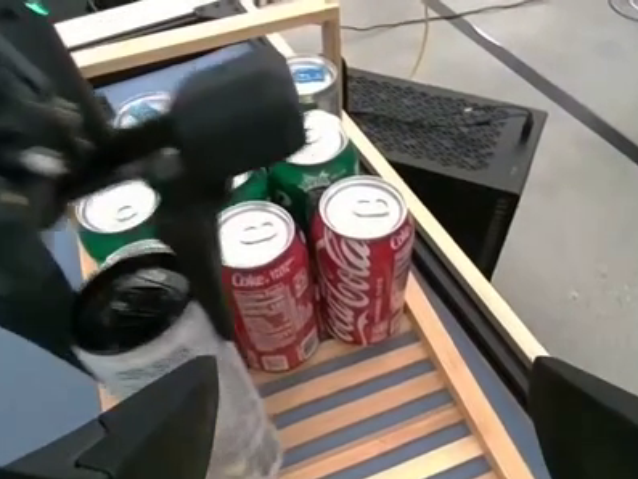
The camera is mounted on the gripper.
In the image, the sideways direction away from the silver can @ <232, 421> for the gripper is right.
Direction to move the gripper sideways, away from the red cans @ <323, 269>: right.
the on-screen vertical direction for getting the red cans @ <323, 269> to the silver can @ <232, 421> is down
